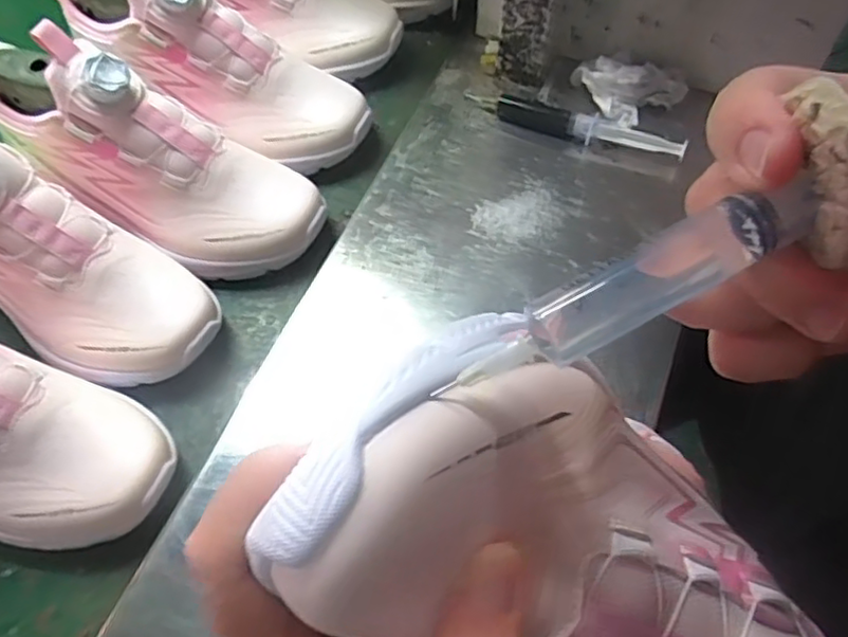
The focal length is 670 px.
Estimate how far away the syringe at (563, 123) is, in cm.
52.1
